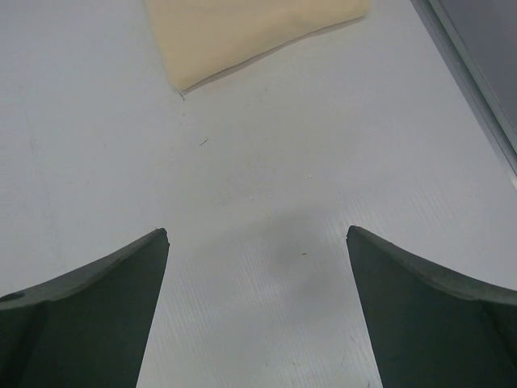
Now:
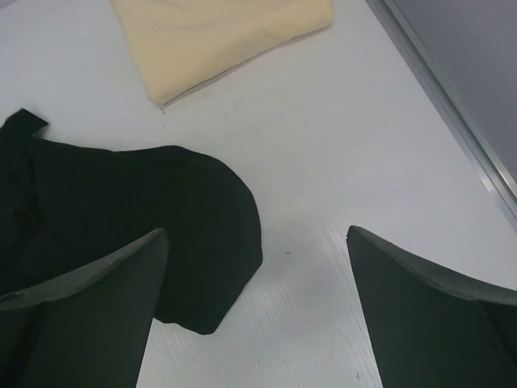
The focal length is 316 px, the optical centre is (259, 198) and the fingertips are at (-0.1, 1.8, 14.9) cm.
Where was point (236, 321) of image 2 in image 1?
[246, 320]
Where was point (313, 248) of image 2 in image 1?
[319, 244]
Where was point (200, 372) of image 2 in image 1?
[207, 369]
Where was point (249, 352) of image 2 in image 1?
[257, 353]
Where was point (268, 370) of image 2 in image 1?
[276, 373]
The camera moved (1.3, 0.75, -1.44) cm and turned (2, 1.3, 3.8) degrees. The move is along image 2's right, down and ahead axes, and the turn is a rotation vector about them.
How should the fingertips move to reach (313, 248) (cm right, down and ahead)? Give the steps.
Same point in image 1: (319, 244)
Lens distortion: small
Without the rotation = (319, 244) rotated by (-2, -1.3, -3.8) degrees = (315, 251)
Disparity in y = 251 - 248 = 3 px, too small to triangulate
Estimated depth ≈ 34.6 cm
Right of the camera = (x - centre x) * depth / focal length = (313 - 259) * 34.6 / 316 = 5.9 cm
Down from the camera = (y - centre y) * depth / focal length = (248 - 198) * 34.6 / 316 = 5.5 cm
Offset = (right, down, depth) - fingertips = (5.9, 5.5, 34.6) - (-0.1, 1.8, 14.9) = (6.0, 3.7, 19.7) cm
Between the fingers? no
